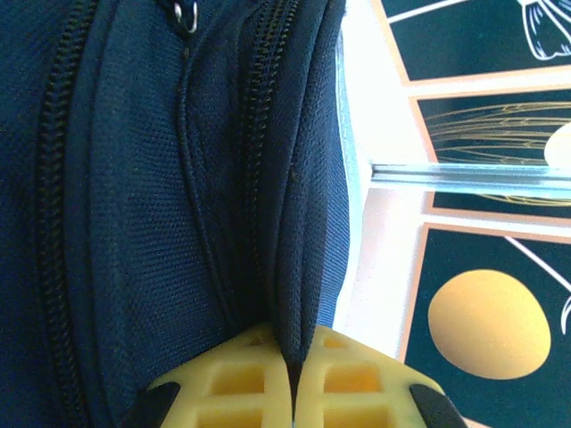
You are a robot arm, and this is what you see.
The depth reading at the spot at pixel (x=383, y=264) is 27.8 in.
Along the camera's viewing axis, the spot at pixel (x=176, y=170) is 3.0 in out.
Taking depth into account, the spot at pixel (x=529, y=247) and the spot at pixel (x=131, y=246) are 27.2 in apart.
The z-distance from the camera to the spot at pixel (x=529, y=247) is 23.4 in.
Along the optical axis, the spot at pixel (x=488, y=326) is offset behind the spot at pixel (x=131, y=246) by 20.5 in.
